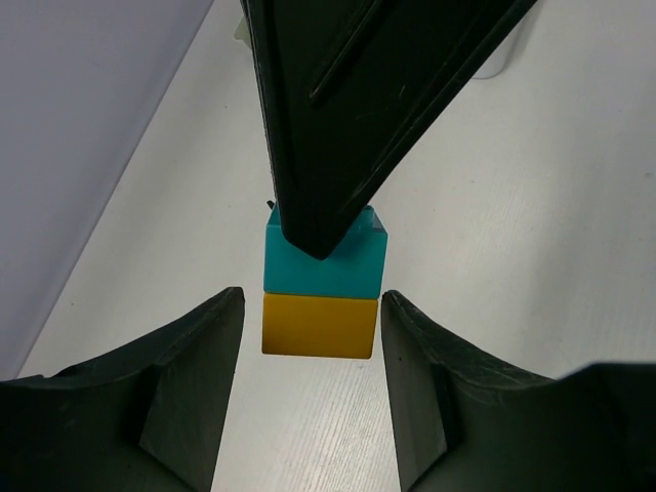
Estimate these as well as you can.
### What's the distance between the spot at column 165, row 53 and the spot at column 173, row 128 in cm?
approx. 14.5 cm

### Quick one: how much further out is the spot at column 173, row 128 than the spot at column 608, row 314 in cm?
approx. 27.3 cm

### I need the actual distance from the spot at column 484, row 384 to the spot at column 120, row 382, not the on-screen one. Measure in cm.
approx. 5.8 cm

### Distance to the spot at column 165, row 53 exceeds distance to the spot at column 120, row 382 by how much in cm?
approx. 54.9 cm

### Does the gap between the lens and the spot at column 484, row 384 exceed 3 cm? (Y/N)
Y

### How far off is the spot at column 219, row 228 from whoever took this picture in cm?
approx. 46.5 cm

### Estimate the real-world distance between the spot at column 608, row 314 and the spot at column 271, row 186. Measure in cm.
approx. 33.7 cm

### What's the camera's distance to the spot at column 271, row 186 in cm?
approx. 45.5 cm

